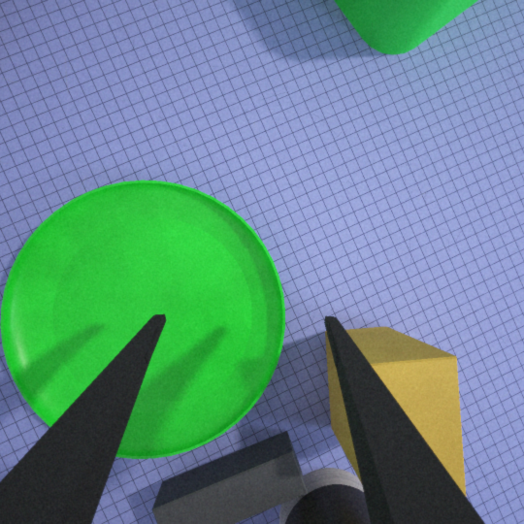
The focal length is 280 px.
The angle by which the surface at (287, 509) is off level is 90°.
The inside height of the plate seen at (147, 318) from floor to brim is 14 millimeters.
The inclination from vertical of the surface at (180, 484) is 0°.
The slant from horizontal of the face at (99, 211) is 28°.
